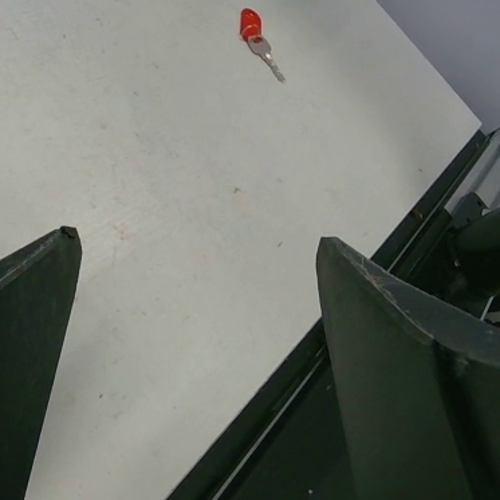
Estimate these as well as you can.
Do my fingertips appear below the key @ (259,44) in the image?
yes
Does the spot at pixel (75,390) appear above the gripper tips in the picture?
no
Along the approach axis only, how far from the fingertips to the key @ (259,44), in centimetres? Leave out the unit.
32.9
